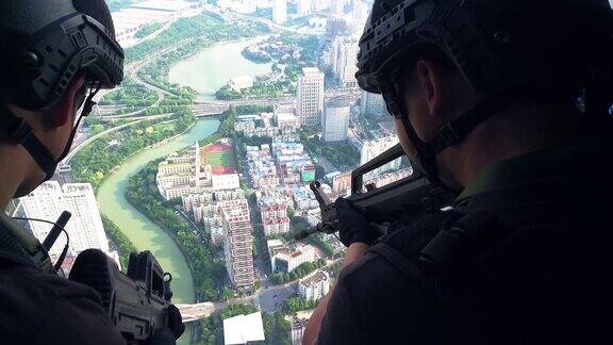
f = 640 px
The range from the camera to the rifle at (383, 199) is 1.5 m.
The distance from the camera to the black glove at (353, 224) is 1.4 m.
